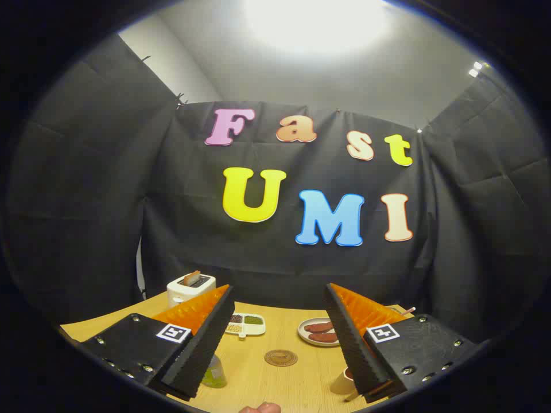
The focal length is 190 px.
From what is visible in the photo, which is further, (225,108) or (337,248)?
(225,108)

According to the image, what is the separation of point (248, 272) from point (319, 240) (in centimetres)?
38.8

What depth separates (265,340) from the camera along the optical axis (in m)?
0.464

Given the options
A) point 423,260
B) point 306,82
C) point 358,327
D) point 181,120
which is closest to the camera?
point 358,327

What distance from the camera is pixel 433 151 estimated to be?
0.901 m

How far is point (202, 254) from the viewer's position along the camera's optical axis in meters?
0.869

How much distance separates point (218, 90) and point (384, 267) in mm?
2670

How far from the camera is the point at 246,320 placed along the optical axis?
1.878 ft

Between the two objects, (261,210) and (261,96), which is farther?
(261,96)

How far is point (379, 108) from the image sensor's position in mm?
1533

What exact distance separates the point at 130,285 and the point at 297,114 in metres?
1.600

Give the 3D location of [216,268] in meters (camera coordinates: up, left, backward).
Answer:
(-0.345, 0.293, -0.851)

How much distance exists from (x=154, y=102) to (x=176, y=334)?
1484 mm

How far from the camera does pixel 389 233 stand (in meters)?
0.866

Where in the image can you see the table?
(276, 384)

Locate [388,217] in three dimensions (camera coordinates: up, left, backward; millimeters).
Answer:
(-64, -614, -889)

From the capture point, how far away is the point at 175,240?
0.888 meters

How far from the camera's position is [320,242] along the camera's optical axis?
0.872 m
